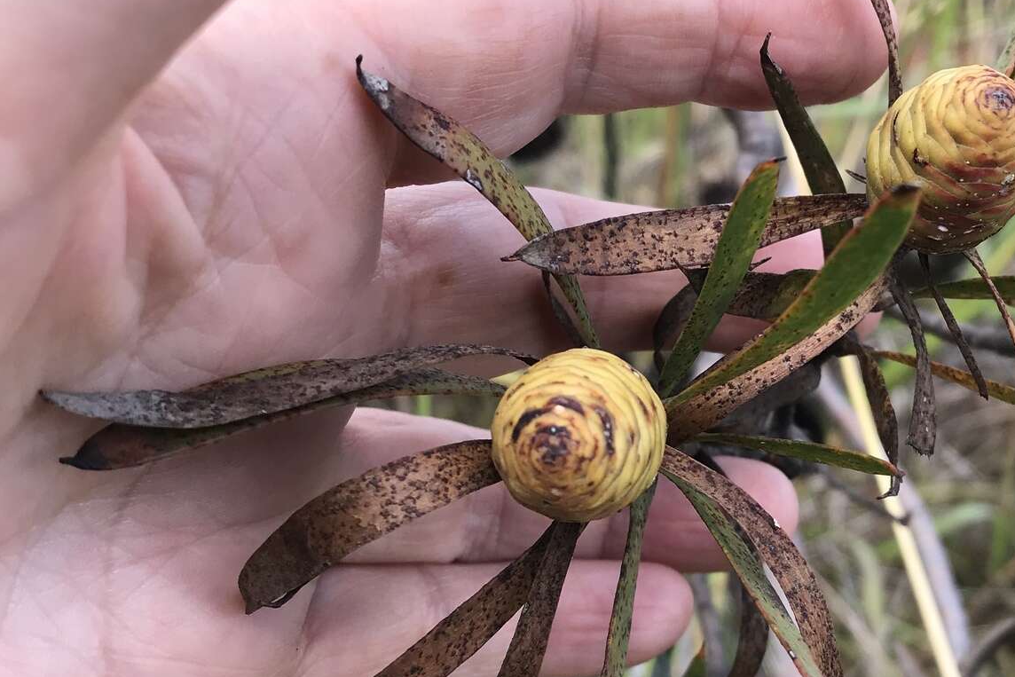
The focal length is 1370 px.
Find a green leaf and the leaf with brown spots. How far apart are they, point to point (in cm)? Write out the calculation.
Green leaf: at (793, 581), depth ~ 15.3 cm
Leaf with brown spots: at (260, 401), depth ~ 14.5 cm
Gap in the image plane ~ 6.0 cm
Depth gap = 15.3 - 14.5 = 0.8 cm
Total distance = sqrt(gap in the image plane**2 + depth gap**2) = sqrt(6.0**2 + 0.8**2) = 6.1 cm
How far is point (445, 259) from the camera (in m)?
0.230
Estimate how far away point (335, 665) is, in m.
0.246
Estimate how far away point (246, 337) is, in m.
0.204
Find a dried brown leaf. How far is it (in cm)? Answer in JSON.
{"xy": [360, 517], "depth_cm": 14.6}
